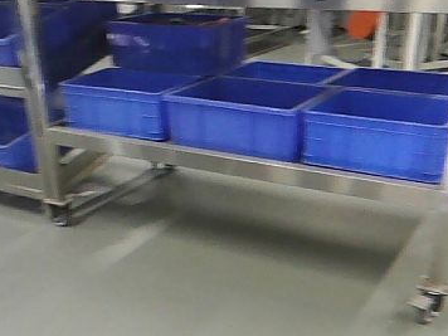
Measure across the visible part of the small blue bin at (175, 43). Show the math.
Actual size ~ 52.5 cm
Edge pixels: (109, 42), (244, 45)
Size in pixels = sqrt((244 - 109)**2 + (45 - 42)**2) = 135 px
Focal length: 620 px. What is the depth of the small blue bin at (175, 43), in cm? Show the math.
Depth = focal length * actual size / size in pixels = 620 * 52.5 / 135 = 241.1 cm
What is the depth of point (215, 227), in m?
2.395
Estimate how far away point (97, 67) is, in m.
2.568
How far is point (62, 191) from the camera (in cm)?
242.6
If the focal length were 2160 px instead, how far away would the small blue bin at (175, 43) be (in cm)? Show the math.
Depth = focal length * actual size / size in pixels = 2160 * 52.5 / 135 = 840.0 cm
